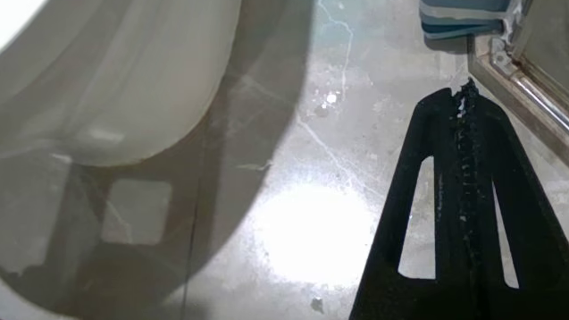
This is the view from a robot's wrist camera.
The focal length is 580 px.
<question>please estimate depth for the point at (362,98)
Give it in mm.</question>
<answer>From where the picture was taken, the point at (362,98) is about 721 millimeters away.</answer>
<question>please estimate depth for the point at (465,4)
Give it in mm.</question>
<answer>From where the picture was taken, the point at (465,4) is about 621 millimeters away.</answer>
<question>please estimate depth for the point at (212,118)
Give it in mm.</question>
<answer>From where the picture was taken, the point at (212,118) is about 748 millimeters away.</answer>
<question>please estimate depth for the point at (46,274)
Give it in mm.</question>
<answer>From where the picture was taken, the point at (46,274) is about 727 millimeters away.</answer>
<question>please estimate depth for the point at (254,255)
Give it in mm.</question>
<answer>From where the picture was taken, the point at (254,255) is about 686 millimeters away.</answer>
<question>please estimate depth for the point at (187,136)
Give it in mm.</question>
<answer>From where the picture was taken, the point at (187,136) is about 745 millimeters away.</answer>
